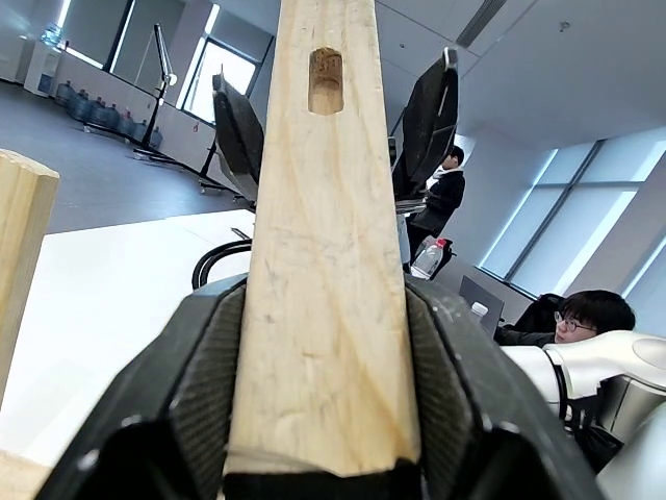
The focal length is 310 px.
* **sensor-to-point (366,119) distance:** 10.4 cm
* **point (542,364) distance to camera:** 29.9 cm
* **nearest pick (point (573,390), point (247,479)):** point (247,479)
